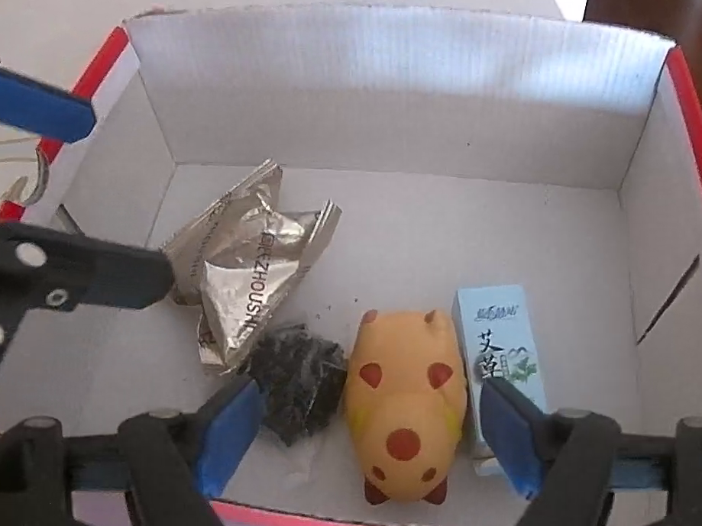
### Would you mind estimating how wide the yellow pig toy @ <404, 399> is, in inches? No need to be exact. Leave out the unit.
2

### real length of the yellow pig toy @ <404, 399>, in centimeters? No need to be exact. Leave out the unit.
7

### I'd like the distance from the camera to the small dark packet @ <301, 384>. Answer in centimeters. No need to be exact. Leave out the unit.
23

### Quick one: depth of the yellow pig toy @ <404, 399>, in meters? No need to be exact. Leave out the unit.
0.20

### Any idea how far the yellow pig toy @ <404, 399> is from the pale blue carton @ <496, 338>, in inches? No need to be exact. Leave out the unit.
2

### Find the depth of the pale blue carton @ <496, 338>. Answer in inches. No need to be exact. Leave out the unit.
9

